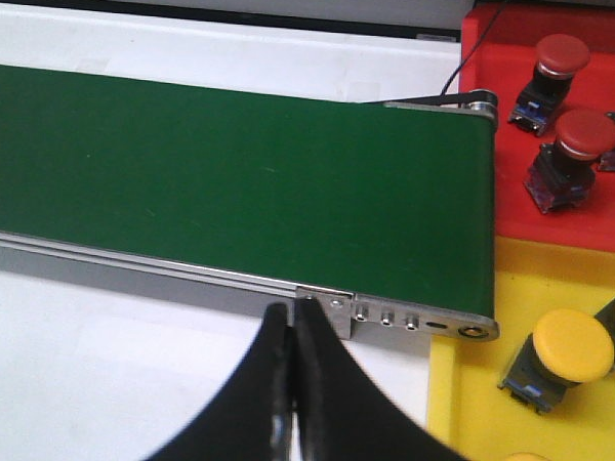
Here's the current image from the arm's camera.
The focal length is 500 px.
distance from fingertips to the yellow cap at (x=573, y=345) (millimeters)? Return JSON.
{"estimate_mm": 202}
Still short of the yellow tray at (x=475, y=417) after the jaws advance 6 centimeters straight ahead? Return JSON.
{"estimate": true}
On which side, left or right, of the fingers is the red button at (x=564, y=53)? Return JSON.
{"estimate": "right"}
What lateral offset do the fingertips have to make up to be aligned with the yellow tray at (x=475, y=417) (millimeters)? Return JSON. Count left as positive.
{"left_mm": -109}
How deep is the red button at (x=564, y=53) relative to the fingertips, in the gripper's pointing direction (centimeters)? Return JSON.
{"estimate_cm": 29.0}
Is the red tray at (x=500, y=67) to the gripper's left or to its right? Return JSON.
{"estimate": "right"}
